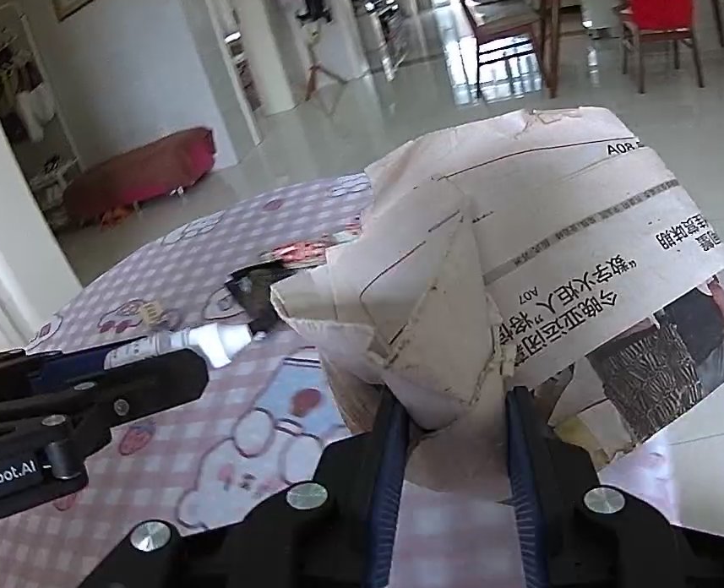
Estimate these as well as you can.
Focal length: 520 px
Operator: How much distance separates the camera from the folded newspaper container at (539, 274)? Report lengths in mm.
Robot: 130 millimeters.
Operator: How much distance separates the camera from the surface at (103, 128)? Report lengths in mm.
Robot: 3213 millimeters.
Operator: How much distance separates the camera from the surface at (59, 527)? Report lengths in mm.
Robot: 249 millimeters.
